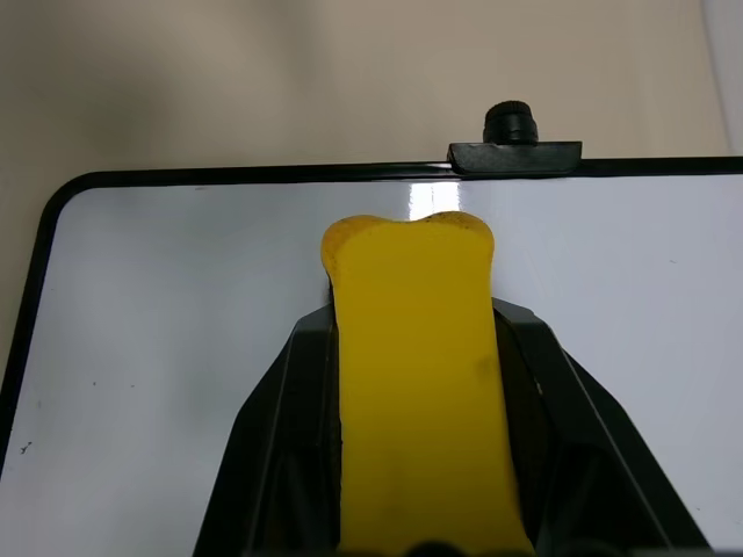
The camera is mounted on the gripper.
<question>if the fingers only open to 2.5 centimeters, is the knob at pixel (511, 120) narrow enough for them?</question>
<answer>yes</answer>
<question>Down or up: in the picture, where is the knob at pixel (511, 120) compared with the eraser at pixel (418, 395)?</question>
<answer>up</answer>
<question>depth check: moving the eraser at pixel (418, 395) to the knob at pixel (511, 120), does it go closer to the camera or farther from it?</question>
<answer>farther</answer>
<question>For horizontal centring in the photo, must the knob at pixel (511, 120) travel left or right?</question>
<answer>left</answer>
